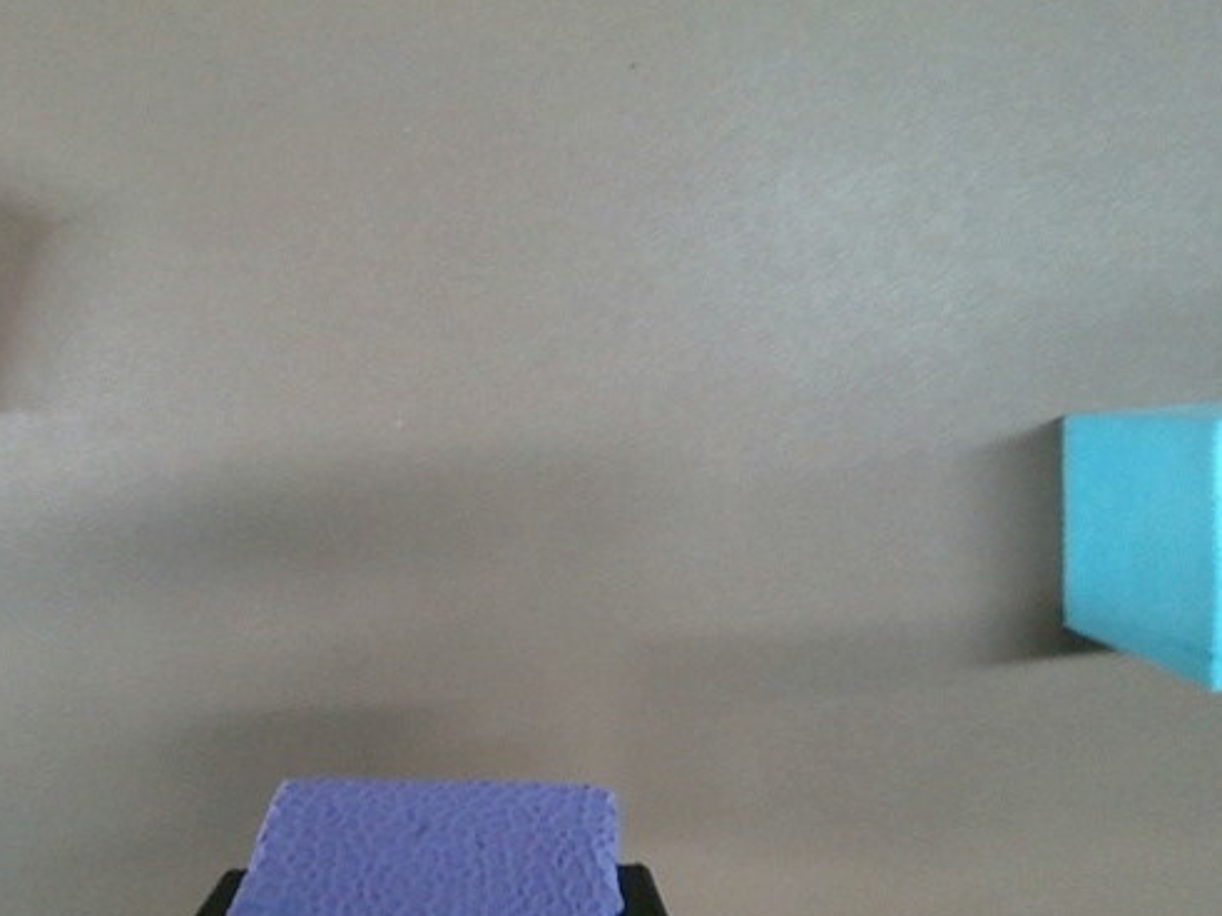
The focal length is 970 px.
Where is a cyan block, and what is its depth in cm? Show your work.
Location: (1178, 494)
Endpoints: (1177, 406), (1177, 670)
Size in pixels = 670 − 406 = 264 px
True size ≈ 5.9 cm
Depth = focal length × true size ÷ size in pixels = 970 × 5.9 ÷ 264 = 21.7 cm
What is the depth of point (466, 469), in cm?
27.1
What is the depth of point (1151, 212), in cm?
24.7
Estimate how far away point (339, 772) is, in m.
0.289
